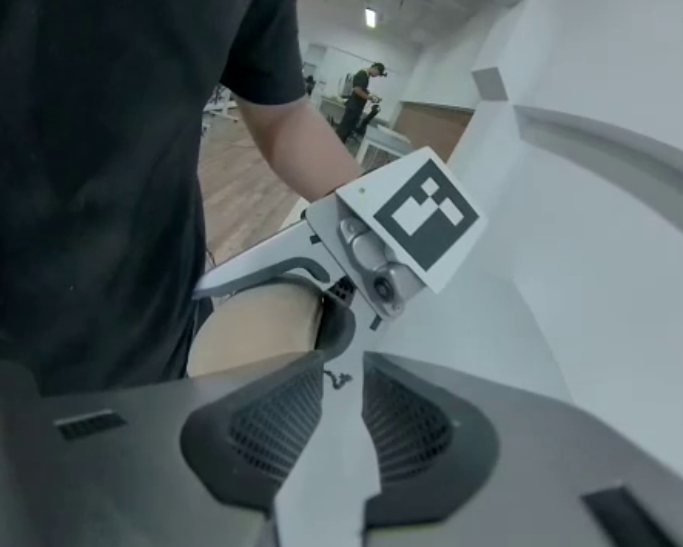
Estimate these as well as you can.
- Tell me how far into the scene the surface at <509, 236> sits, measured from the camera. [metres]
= 1.027
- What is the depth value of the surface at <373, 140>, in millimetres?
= 2417
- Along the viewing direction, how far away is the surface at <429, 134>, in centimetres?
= 265.9
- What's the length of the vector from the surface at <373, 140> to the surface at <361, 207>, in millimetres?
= 2755
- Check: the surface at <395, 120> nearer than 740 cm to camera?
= Yes
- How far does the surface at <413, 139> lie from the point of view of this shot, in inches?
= 129.5
